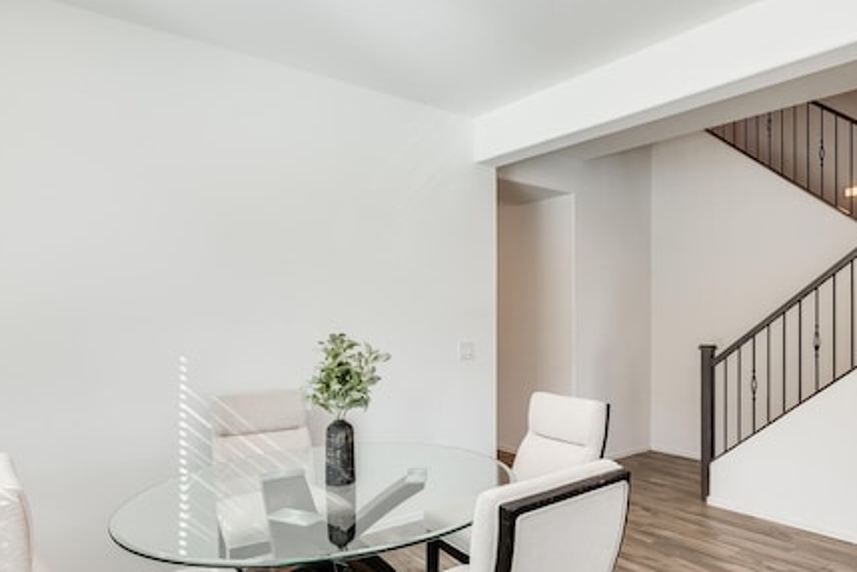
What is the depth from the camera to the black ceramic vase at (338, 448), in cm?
227.3
